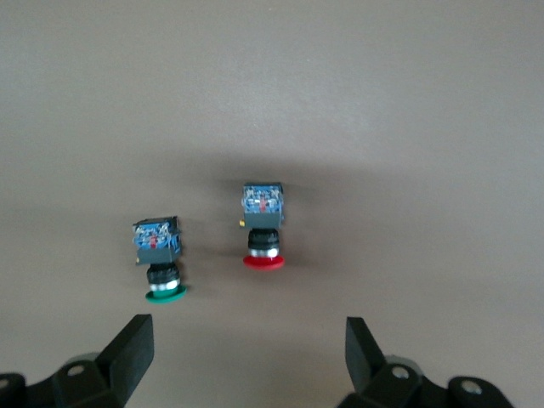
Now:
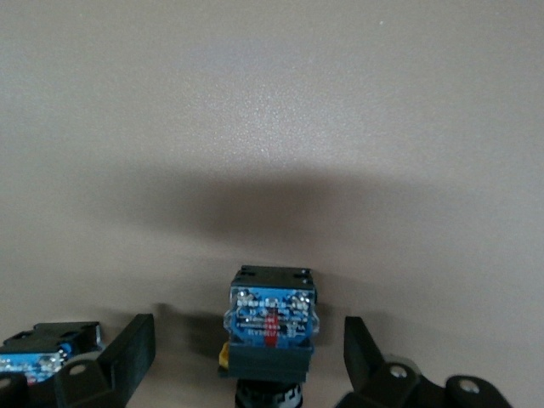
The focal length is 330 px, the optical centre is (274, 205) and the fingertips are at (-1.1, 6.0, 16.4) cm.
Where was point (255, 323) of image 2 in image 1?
[255, 202]
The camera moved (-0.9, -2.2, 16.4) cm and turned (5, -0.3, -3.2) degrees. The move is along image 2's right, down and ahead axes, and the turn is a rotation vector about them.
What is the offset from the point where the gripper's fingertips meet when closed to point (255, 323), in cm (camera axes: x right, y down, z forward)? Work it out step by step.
Same point in image 1: (255, 202)
Lens distortion: small
With the camera's turn undone = (255, 202) rotated by (-5, 0.3, 3.2) degrees = (256, 230)
Shift in y = 230 - 323 = -93 px
Pixels from centre = 230 - 205 = 25 px
Depth = (focal length * move down - pixels from centre * move ahead) / shift = (330 * (-2.2) - 25 * 16.4) / (-93) = (-726 - 410) / (-93) = -1136 / (-93) = 12.2 cm
Right of the camera = (x - centre x) * depth / focal length = (255 - 274) * 12.2 / 330 = -0.7 cm
Down from the camera = (y - centre y) * depth / focal length = (323 - 205) * 12.2 / 330 = 4.4 cm
Offset = (right, down, depth) - fingertips = (-0.7, 4.4, 12.2) - (-1.1, 6.0, 16.4) = (0.4, -1.6, -4.2) cm
Between the fingers? no
